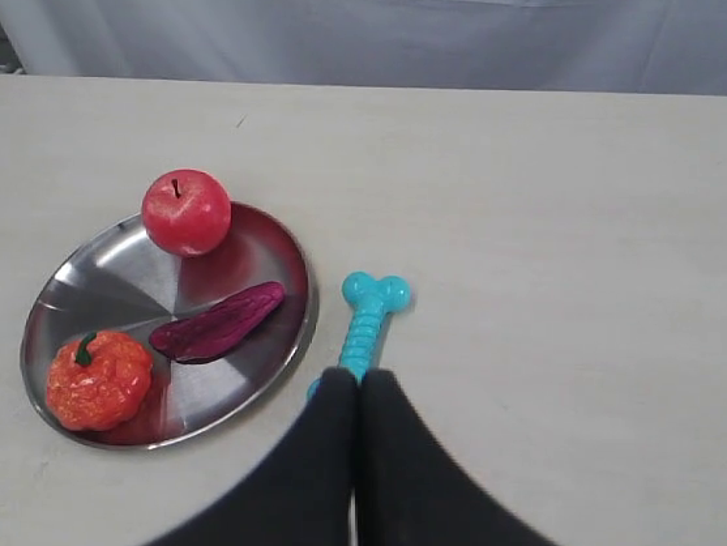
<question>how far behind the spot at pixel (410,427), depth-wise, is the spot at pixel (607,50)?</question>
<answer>around 981mm</answer>
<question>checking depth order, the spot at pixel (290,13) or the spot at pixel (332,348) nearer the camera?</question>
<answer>the spot at pixel (332,348)</answer>
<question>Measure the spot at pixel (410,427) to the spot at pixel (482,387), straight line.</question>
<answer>around 430mm</answer>
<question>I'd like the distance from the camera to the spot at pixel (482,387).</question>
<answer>around 510mm</answer>
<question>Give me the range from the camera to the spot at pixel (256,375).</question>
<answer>around 531mm</answer>
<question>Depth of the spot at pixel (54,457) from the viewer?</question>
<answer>around 517mm</answer>
